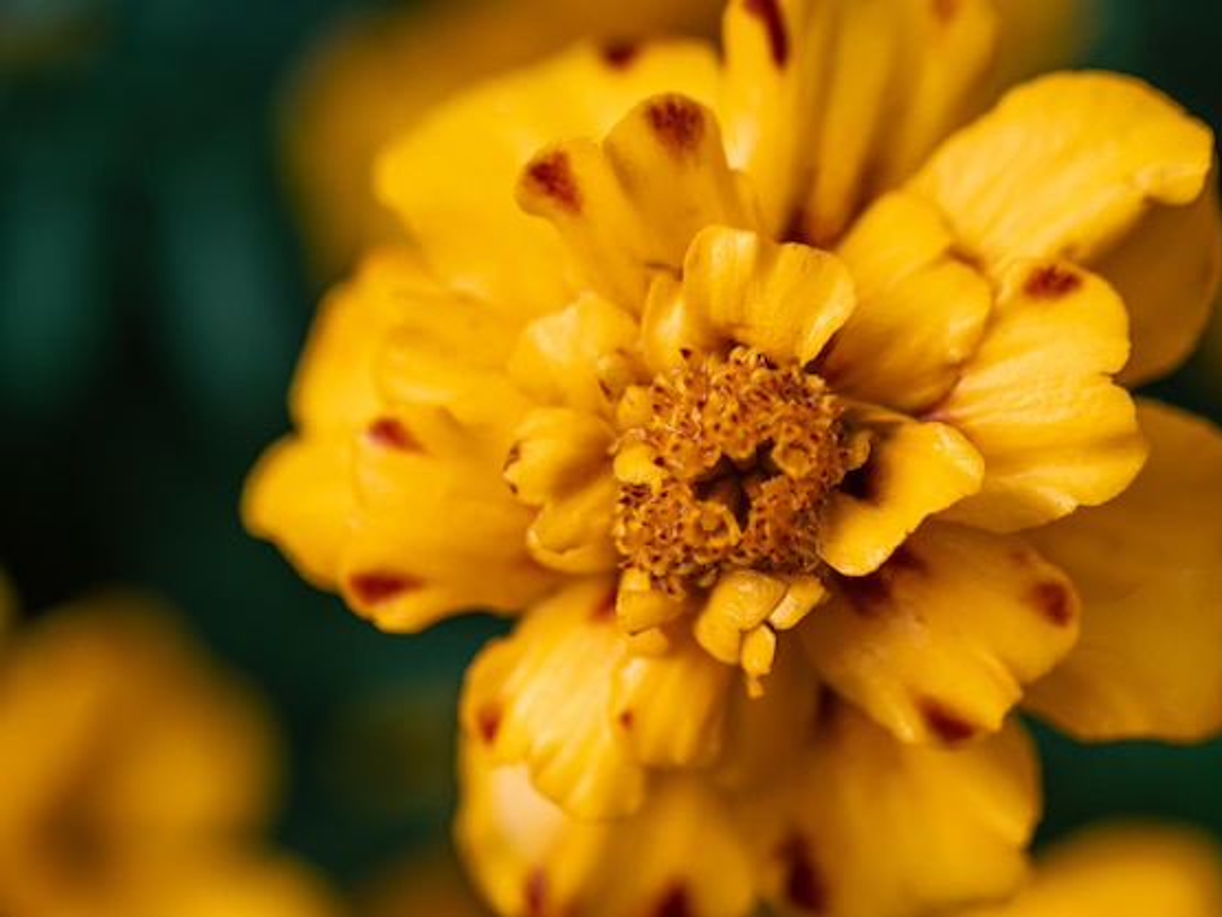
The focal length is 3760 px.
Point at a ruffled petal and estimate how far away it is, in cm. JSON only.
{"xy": [495, 152], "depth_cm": 16.3}
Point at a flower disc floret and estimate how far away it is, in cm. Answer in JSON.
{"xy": [728, 469], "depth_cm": 15.0}
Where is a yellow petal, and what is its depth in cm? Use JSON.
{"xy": [330, 416], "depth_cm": 16.4}
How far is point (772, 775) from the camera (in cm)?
15.8
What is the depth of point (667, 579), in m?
0.15
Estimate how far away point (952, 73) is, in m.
0.16
